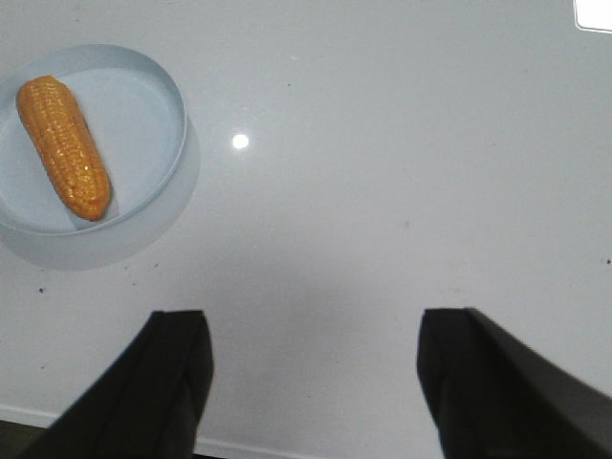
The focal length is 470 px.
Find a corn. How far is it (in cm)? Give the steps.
Location: (52, 117)
Edge pixels: (34, 79), (100, 217)
Span in pixels = √((100 − 34)² + (217 − 79)²) = 153 px
Actual span ≈ 12.7 cm
Depth = focal length × actual span / span in pixels = 470 × 12.7 / 153 = 39.0 cm
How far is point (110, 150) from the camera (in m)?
0.406
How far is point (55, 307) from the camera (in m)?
0.355
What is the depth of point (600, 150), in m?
0.393
